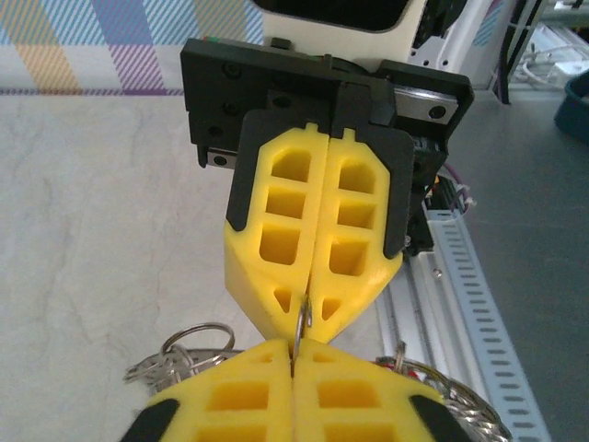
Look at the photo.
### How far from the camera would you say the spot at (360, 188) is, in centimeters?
Roughly 11.0 centimeters from the viewpoint.

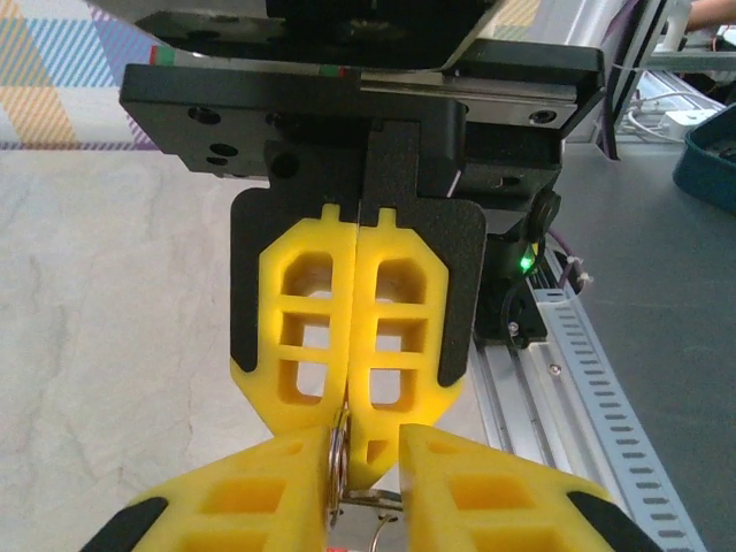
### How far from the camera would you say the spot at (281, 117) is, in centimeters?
Roughly 9.1 centimeters from the viewpoint.

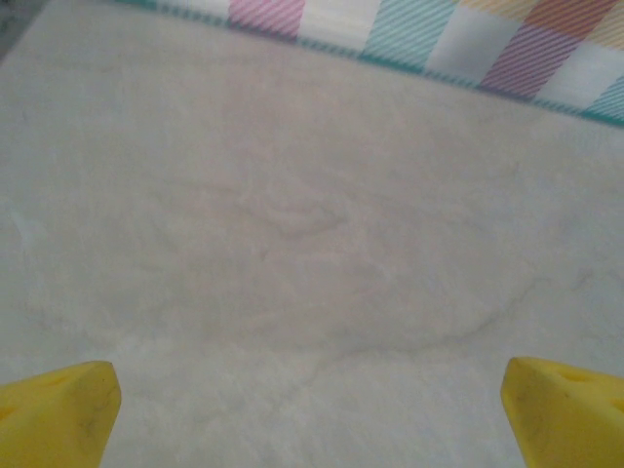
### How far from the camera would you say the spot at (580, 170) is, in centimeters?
Roughly 46.6 centimeters from the viewpoint.

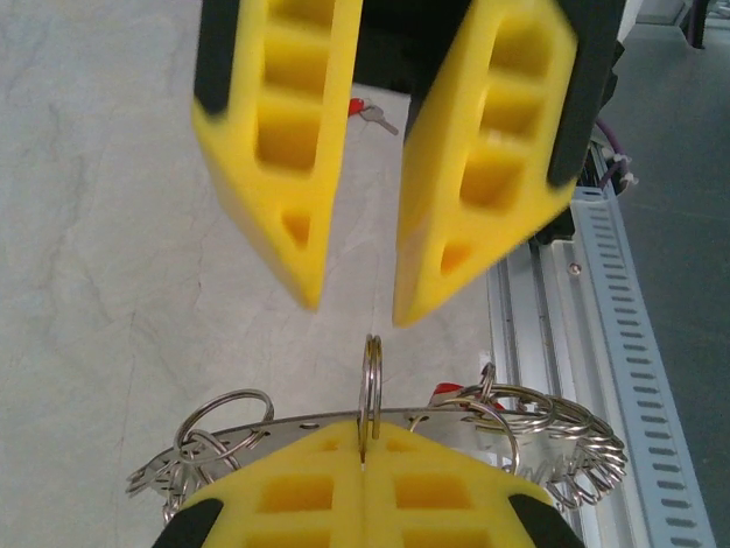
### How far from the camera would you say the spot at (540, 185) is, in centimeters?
Roughly 8.1 centimeters from the viewpoint.

